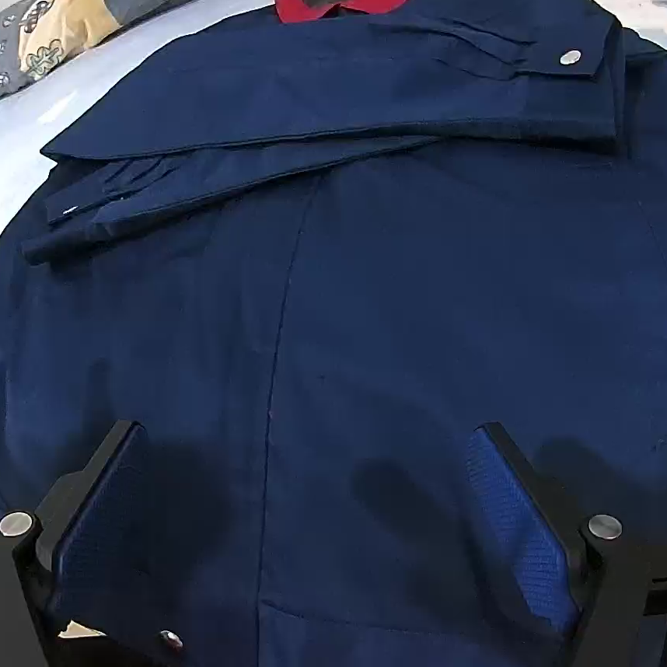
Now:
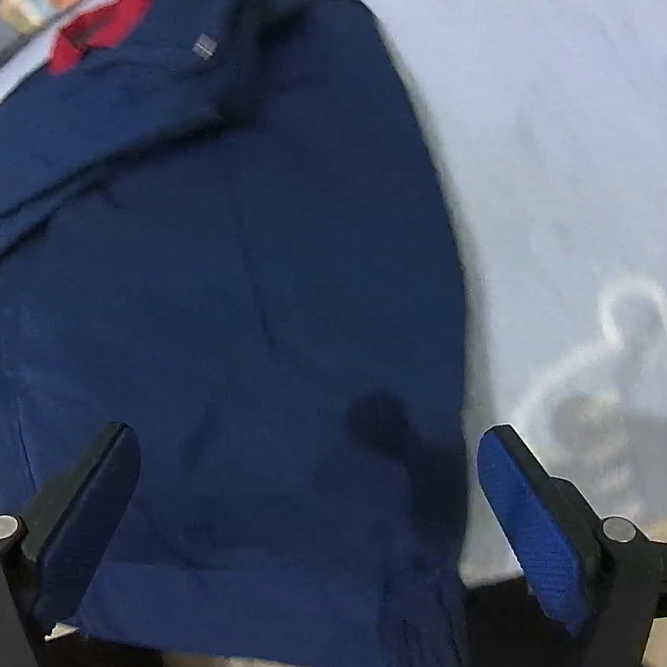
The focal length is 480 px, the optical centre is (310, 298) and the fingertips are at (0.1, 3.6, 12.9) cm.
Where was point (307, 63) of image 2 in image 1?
[663, 119]
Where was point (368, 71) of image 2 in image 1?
out of view
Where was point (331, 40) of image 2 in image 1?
out of view
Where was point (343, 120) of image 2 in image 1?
out of view
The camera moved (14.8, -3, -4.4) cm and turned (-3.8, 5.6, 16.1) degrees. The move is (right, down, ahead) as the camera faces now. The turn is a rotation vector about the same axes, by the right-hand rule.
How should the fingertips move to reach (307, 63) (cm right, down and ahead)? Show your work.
Match in image 1: (663, 119)
Lens distortion: too large to triangulate
Depth by eye: about 24.3 cm
Right of the camera: about -0.2 cm
Down from the camera: about -13.0 cm
Offset = (right, down, depth) - fingertips = (-0.2, -13.0, 24.3) - (0.1, 3.6, 12.9) = (-0.3, -16.6, 11.4) cm
Between the fingers? no
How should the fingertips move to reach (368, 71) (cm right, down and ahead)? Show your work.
Match in image 1: out of view, so can't triangulate
Depth by eye: about 22.0 cm
Right of the camera: about 2.9 cm
Down from the camera: about -11.4 cm
Offset = (right, down, depth) - fingertips = (2.9, -11.4, 22.0) - (0.1, 3.6, 12.9) = (2.8, -15.0, 9.1) cm
Between the fingers? no
